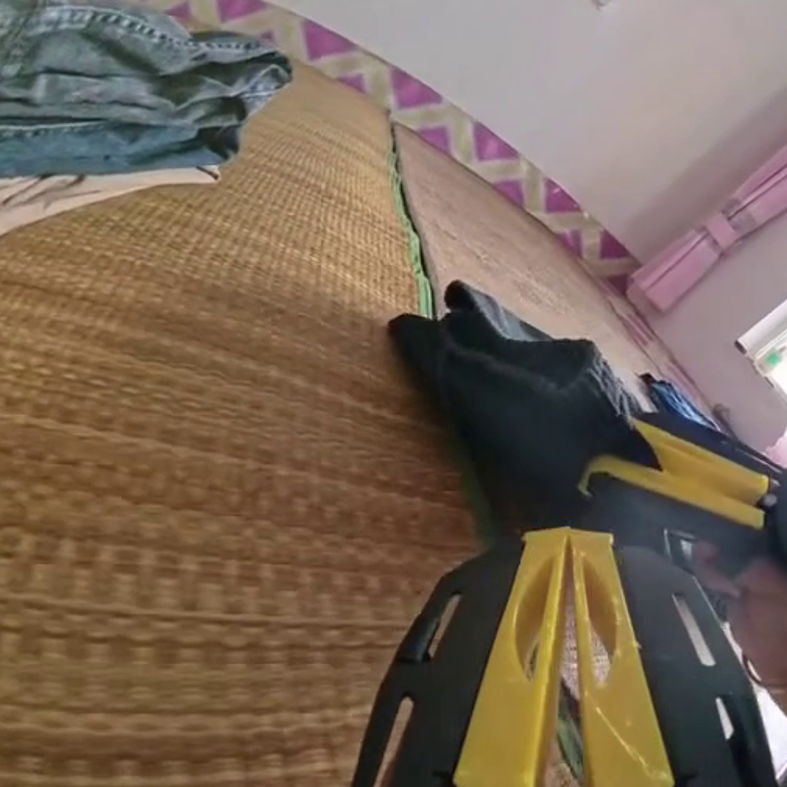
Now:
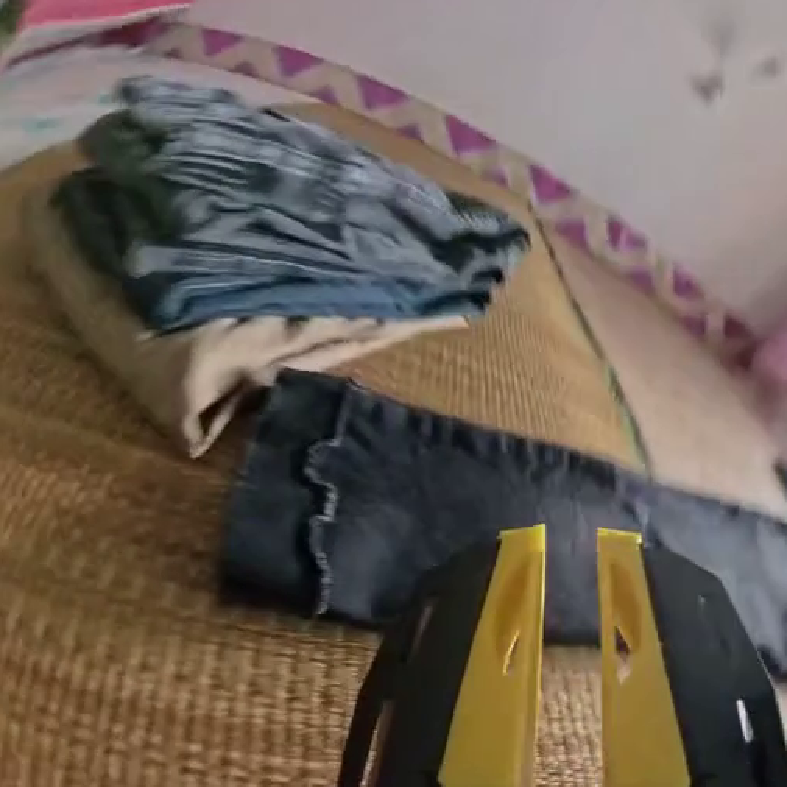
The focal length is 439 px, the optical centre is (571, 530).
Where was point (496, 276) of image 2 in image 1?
[237, 112]
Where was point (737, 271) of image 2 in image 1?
[618, 190]
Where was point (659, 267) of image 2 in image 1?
[531, 181]
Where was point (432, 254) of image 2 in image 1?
[149, 90]
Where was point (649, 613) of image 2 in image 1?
moved
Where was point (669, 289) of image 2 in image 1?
[540, 204]
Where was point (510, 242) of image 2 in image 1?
[259, 70]
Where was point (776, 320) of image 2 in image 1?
[658, 241]
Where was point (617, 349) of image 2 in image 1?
[445, 233]
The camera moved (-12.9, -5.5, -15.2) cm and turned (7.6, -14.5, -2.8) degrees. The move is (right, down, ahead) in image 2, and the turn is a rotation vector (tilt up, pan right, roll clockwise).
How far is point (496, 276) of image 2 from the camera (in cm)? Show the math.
Same point in image 1: (237, 112)
Lens distortion: too large to triangulate
Estimated depth ≈ 48.0 cm
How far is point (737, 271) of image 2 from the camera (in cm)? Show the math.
Same point in image 1: (618, 190)
Lens distortion: too large to triangulate
Estimated depth ≈ 221.9 cm
